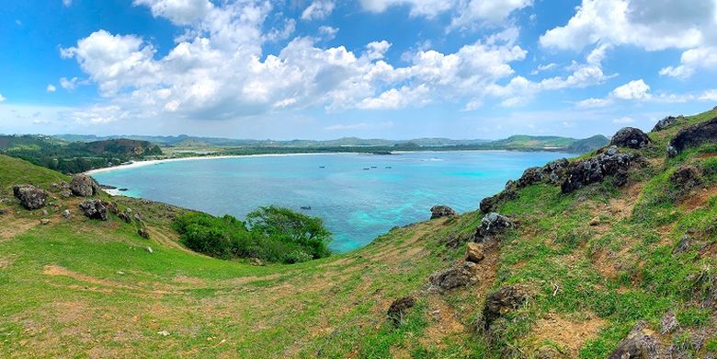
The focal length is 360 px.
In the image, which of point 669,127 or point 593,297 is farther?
point 669,127

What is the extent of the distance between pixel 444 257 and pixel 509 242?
5665 millimetres

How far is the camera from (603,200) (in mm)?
22828

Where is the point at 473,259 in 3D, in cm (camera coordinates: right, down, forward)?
(583, 402, 1839)

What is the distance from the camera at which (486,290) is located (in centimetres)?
1570

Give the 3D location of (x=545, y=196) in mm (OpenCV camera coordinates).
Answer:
(14553, 1323, 28328)

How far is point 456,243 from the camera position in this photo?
86.1 feet

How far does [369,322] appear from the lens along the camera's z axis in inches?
653

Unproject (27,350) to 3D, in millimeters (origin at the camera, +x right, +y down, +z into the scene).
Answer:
(-14291, 7354, 15703)

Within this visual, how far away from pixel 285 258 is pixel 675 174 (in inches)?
1666

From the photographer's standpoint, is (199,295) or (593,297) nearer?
(593,297)

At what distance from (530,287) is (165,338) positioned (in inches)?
687

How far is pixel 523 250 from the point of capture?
706 inches

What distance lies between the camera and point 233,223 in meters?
64.3

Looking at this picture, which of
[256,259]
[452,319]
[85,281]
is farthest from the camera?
[256,259]

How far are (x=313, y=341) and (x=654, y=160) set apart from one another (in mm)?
26290

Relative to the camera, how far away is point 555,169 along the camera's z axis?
31.0m

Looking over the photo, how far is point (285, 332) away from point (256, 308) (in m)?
5.94

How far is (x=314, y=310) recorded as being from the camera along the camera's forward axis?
2103cm

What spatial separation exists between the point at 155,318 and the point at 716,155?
3384 cm

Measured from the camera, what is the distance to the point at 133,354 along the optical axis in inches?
649

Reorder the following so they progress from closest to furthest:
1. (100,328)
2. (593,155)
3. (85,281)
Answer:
(100,328) < (85,281) < (593,155)

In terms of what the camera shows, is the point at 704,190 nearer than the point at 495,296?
No
